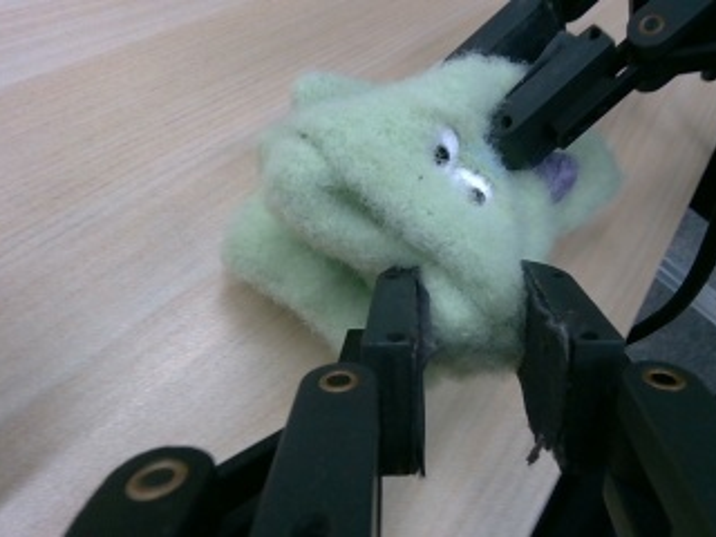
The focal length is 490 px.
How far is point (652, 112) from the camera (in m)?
0.248
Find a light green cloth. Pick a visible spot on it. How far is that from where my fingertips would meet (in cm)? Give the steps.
Where the fingertips would meet: at (473, 300), depth ≈ 11.4 cm
Light green cloth: at (390, 193), depth ≈ 8.5 cm
Ahead = object depth - fingertip depth = 8.5 - 11.4 = -2.9 cm
Right of the fingertips ≈ -1.7 cm
Down from the fingertips ≈ -2.1 cm
Distance = √(ahead² + right² + down²) = √((-2.9)² + (-1.7)² + (-2.1)²) = 4.0 cm
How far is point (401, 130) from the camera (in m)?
0.089
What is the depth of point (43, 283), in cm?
11.5
